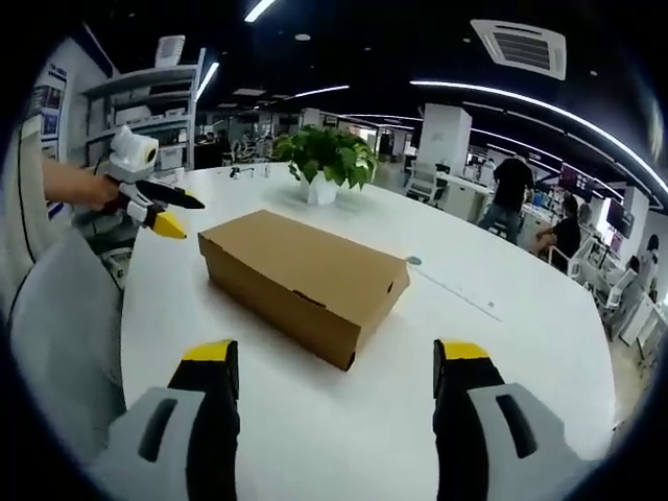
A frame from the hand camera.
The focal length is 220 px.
Prompt: Is the point at (454, 296) less than 60 centimeters from the camera? Yes or no?
Response: Yes

Prompt: please estimate depth for the point at (500, 263)
In centimetres, please.
Response: 53.9 centimeters

Prompt: Give me the range from the camera to the point at (197, 197). In centimetres, please.
Response: 77.6 centimeters

Prompt: At what distance from the camera does the point at (326, 401) appear in centimetres?
Response: 19.6 centimeters

